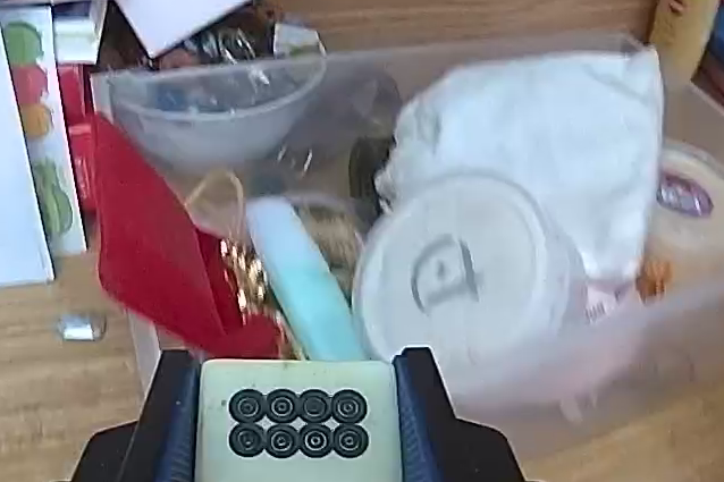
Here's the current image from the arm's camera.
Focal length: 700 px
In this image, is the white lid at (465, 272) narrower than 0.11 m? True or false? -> True.
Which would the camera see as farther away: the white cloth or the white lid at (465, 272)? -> The white cloth.
